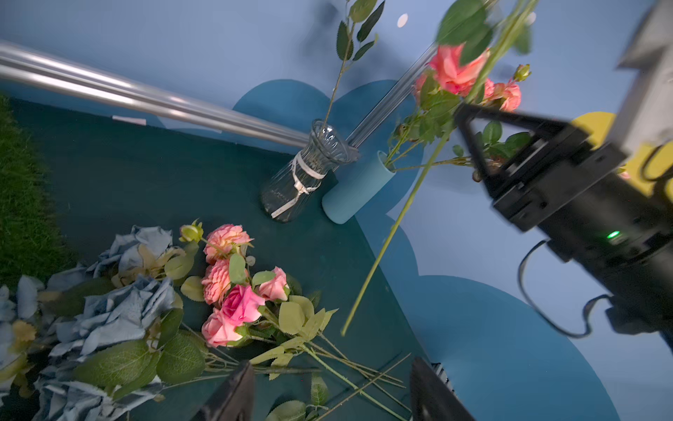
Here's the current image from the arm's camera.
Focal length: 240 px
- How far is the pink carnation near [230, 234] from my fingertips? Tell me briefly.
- About 32.7 cm.
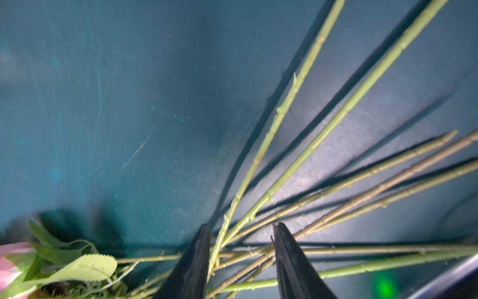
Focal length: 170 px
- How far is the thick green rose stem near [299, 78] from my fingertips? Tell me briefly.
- About 9.7 cm.
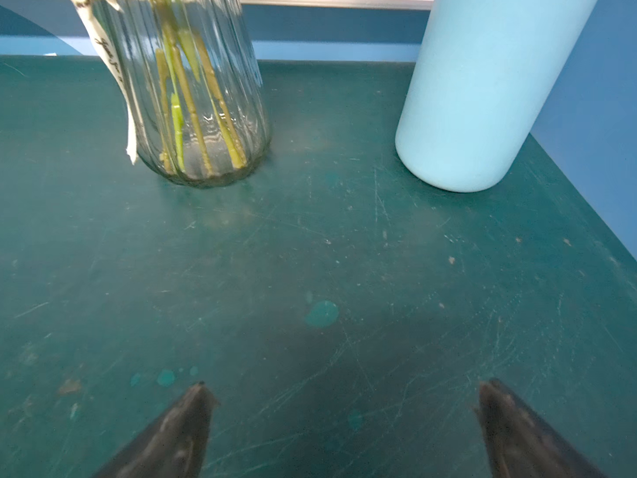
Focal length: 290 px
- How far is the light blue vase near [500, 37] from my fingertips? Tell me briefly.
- About 20.1 cm.
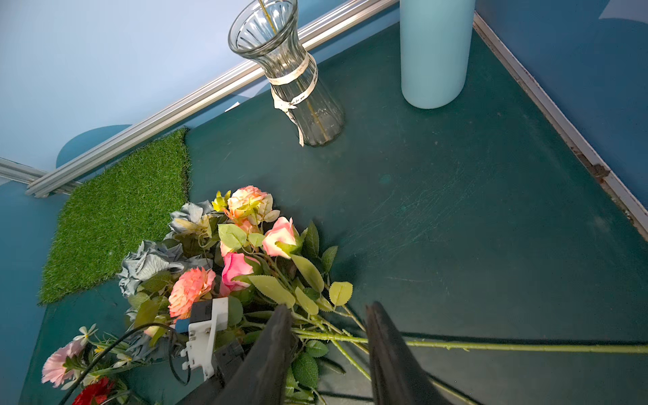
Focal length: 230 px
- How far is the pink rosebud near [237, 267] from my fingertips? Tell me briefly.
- About 28.9 cm.
